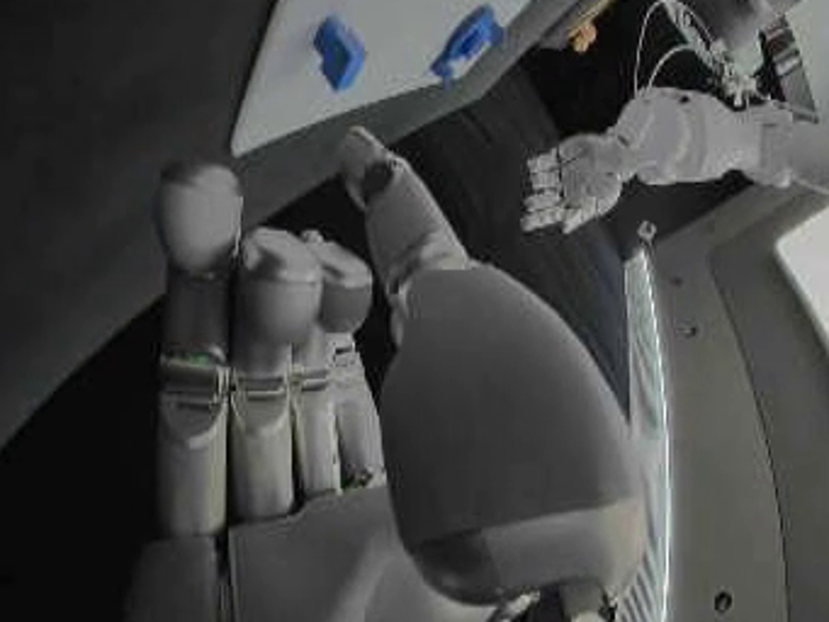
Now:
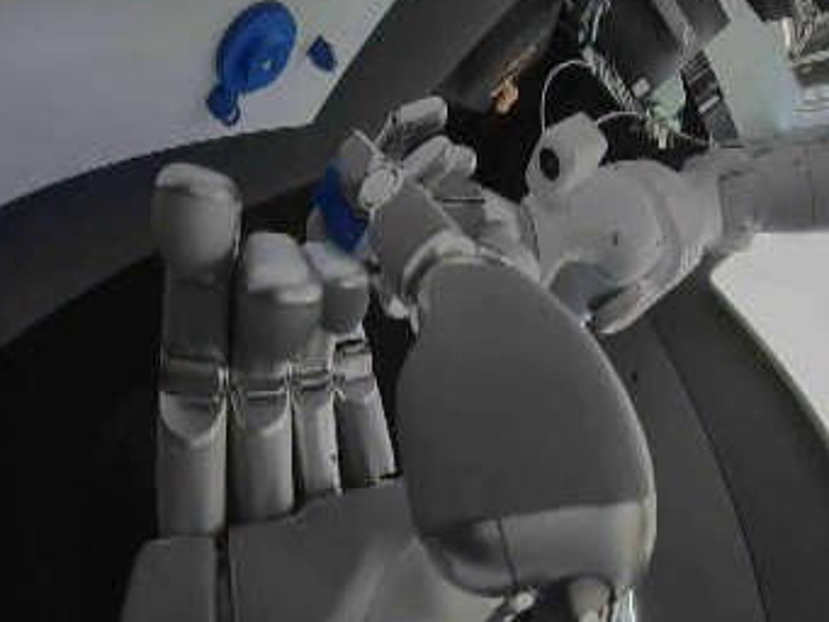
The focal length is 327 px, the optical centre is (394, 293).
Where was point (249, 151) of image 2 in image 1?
[427, 94]
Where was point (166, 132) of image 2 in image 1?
[408, 81]
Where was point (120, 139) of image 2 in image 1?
[390, 83]
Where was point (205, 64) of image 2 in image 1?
[444, 40]
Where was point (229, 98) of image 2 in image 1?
[450, 63]
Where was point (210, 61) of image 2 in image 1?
[447, 39]
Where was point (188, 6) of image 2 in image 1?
[456, 8]
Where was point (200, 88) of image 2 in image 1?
[434, 54]
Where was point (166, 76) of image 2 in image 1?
[427, 47]
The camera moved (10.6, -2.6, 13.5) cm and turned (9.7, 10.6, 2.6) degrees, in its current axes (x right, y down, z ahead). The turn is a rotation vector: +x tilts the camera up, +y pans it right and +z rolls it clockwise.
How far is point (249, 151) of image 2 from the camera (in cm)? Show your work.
Same point in image 1: (427, 94)
Lens distortion: too large to triangulate
Depth ≈ 30.4 cm
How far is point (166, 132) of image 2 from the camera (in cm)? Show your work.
Same point in image 1: (408, 81)
Lens distortion: too large to triangulate
Depth ≈ 18.2 cm
